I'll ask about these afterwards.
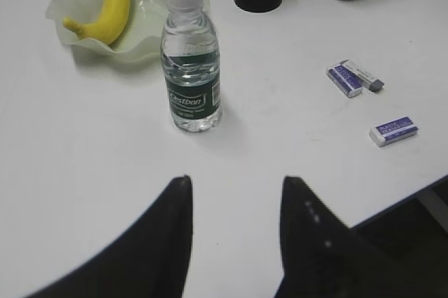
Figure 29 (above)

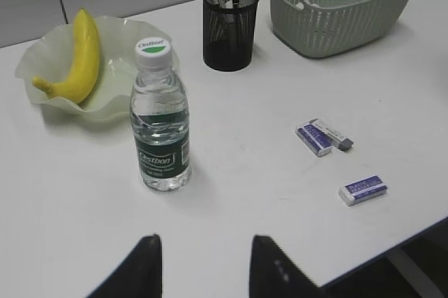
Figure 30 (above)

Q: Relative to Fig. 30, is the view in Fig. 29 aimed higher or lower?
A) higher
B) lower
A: B
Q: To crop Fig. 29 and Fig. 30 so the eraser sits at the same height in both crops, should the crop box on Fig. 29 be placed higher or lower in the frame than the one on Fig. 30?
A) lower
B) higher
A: B
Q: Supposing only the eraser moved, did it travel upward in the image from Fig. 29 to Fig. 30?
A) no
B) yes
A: A
